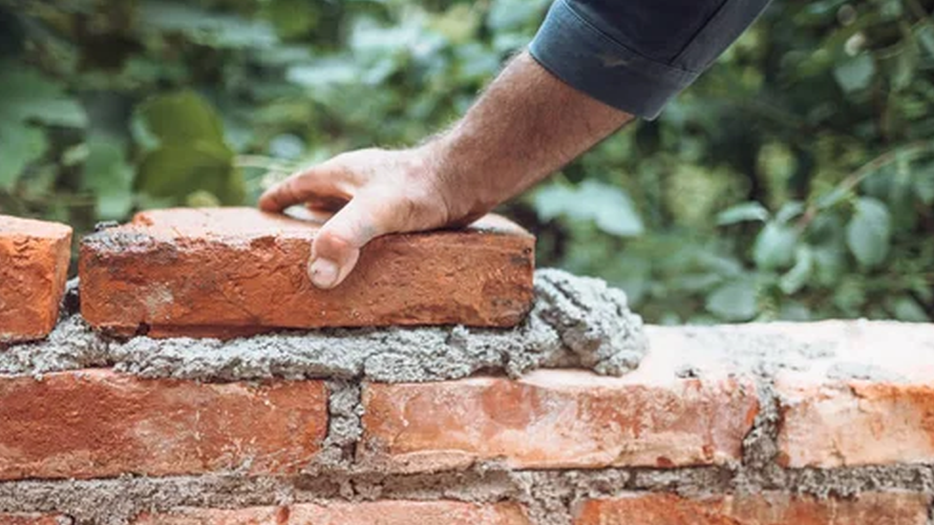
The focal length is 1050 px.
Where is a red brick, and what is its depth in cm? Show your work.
Position in the image: (277, 285)
Edges: (79, 273), (530, 277)
Apparent size = √((530 - 79)² + (277 - 273)²) = 451 px
Physical size ≈ 24.0 cm
Depth = focal length · physical size / apparent size = 1050 · 24.0 / 451 = 55.9 cm
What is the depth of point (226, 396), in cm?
55.6
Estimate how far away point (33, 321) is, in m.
0.546
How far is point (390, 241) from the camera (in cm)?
56.7
